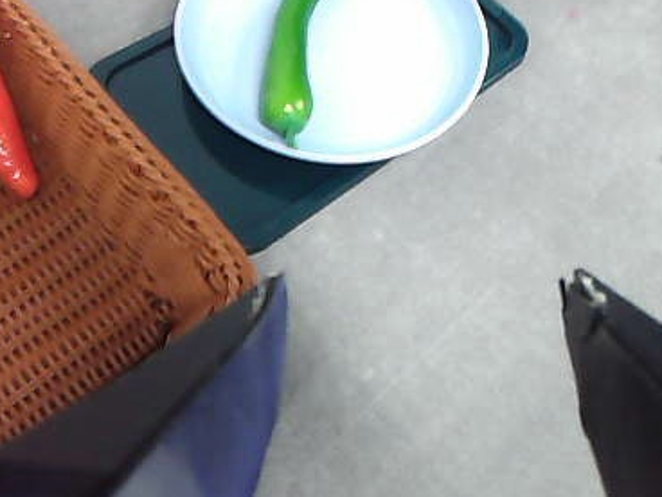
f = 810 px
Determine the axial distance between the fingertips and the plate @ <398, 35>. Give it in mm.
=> 440 mm
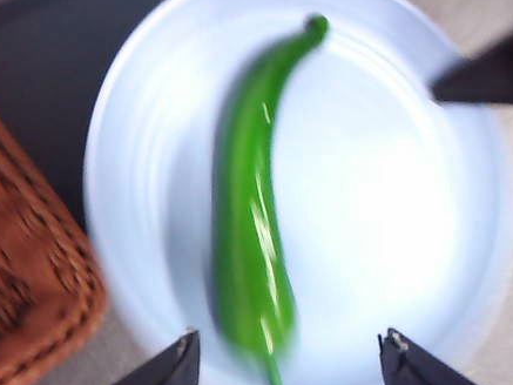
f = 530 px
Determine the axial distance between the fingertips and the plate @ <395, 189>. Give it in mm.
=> 183 mm
